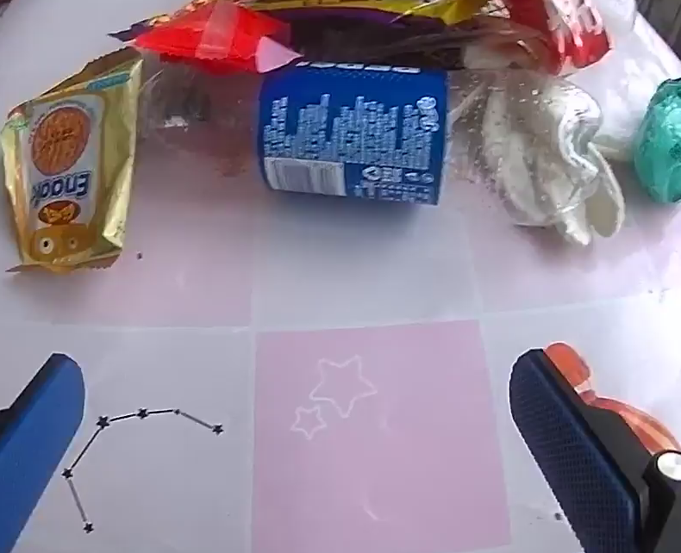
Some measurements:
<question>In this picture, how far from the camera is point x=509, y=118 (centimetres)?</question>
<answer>26.9 centimetres.</answer>
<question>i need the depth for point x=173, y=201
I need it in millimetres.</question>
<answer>261 millimetres.</answer>
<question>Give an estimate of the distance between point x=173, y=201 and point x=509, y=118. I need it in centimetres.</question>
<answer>18.5 centimetres.</answer>
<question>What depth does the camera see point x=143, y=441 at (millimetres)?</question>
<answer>196 millimetres.</answer>
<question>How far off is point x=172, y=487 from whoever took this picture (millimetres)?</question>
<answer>187 millimetres.</answer>
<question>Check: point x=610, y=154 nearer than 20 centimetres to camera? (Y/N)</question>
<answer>N.</answer>
